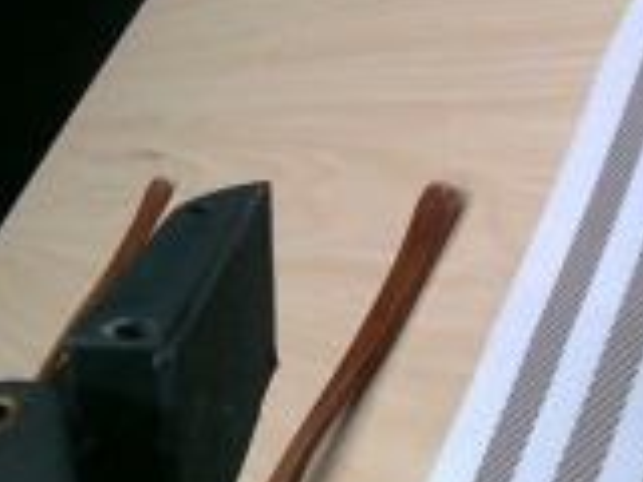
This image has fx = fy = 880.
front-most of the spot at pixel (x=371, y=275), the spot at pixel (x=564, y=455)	the spot at pixel (x=564, y=455)
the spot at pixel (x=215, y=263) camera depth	85mm
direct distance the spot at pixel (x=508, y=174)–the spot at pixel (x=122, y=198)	285mm
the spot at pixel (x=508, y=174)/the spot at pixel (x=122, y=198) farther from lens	the spot at pixel (x=122, y=198)
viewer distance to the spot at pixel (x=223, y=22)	525mm
